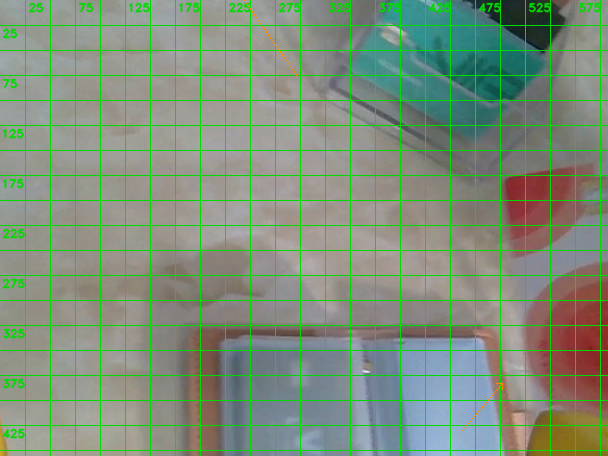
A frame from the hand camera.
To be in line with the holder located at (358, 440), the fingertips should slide 39 mm to the right.
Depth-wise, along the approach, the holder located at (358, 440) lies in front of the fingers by 94 mm.
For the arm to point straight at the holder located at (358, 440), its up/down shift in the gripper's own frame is 100 mm down.
